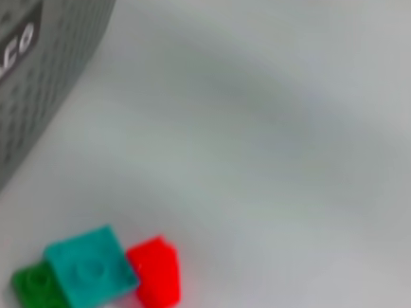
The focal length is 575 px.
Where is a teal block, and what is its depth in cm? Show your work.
Location: (91, 271)
Endpoints: (75, 237), (107, 303)
Apparent span = √((107 - 75)² + (303 - 237)²) = 73 px
Actual span ≈ 3.1 cm
Distance from the camera = focal length · actual span / apparent span = 575 · 3.1 / 73 = 24.4 cm
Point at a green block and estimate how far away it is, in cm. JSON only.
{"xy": [43, 302], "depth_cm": 23.0}
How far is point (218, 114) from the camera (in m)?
0.329
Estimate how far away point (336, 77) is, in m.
0.386
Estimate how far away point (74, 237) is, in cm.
24.7
